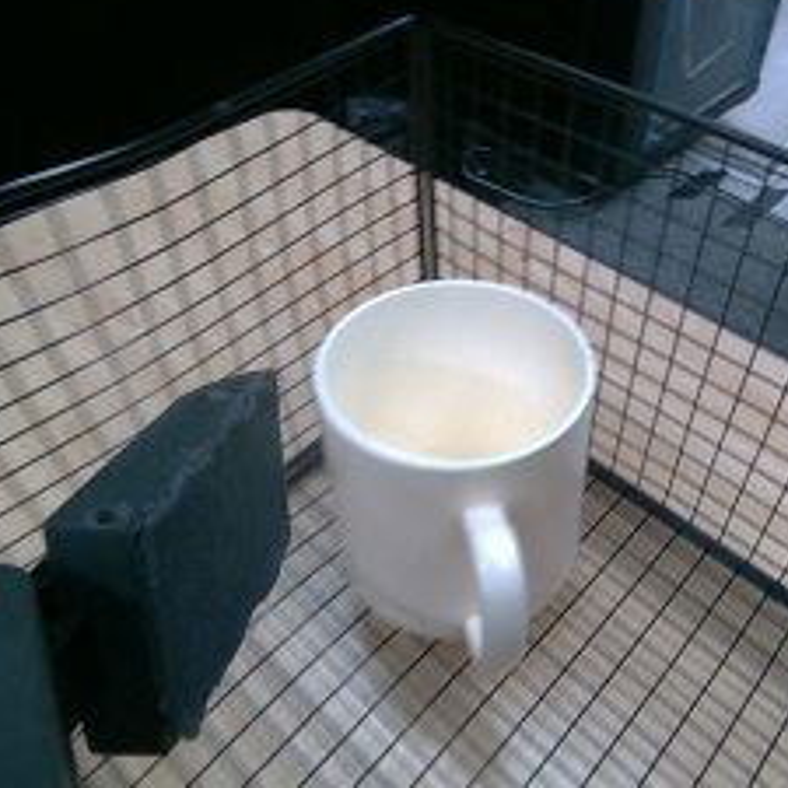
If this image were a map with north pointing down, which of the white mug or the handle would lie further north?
The handle.
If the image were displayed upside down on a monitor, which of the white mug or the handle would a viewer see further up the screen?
The handle.
